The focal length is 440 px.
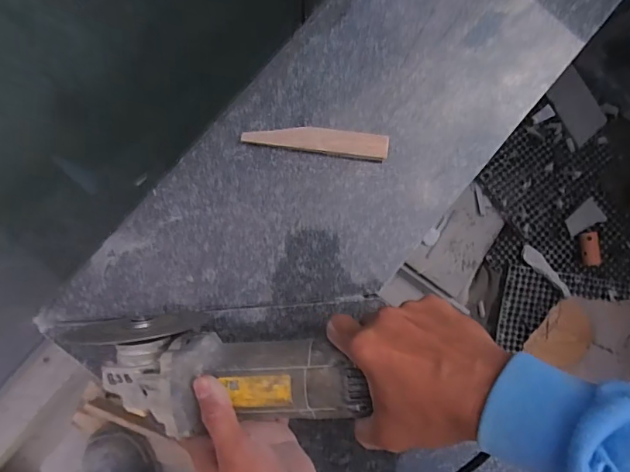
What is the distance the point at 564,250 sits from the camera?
61.53 inches

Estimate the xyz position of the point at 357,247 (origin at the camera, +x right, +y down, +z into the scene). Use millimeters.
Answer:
(41, 11, 422)

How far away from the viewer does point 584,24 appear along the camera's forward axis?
44.2 cm

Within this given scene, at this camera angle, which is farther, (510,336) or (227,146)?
(510,336)

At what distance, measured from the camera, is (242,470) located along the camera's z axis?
295mm

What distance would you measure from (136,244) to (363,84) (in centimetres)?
26.2

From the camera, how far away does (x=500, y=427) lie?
0.793 ft

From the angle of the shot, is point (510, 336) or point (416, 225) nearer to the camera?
point (416, 225)

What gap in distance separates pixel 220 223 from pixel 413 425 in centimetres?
24.3

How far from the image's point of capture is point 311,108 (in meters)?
0.43

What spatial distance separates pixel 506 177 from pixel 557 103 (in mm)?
332

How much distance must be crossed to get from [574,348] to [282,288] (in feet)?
4.74

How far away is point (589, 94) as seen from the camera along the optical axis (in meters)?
1.57

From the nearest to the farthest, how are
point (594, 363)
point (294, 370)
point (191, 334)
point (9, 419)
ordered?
point (294, 370) < point (191, 334) < point (9, 419) < point (594, 363)

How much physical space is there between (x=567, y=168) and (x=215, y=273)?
1.55 metres

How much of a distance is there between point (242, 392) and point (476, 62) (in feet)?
1.22

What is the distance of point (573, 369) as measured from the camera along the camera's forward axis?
148.1 centimetres

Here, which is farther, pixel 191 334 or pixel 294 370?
pixel 191 334

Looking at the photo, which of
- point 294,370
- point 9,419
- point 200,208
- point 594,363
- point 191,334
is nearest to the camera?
point 294,370

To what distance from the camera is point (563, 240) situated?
1564 millimetres

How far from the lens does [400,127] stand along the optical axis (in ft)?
1.40

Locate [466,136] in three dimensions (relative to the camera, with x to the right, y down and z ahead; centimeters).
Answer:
(14.8, -9.7, 43.0)

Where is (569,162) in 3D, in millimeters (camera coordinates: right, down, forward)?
(910, -264, 1569)
